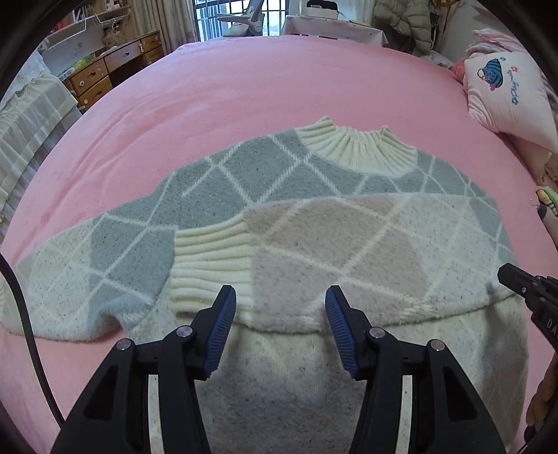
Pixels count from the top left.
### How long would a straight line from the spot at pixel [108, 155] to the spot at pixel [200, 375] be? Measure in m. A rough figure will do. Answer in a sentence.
The 3D distance between the spot at pixel [108, 155] and the spot at pixel [200, 375] comes to 0.36 m.

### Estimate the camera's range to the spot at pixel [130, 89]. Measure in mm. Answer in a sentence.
The distance from the camera to the spot at pixel [130, 89] is 392 mm.

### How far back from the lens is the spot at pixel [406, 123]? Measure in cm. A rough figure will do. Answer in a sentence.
The distance from the camera to the spot at pixel [406, 123] is 29 cm.

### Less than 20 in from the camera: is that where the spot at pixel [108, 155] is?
Yes.

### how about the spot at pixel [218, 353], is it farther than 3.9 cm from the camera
Yes.

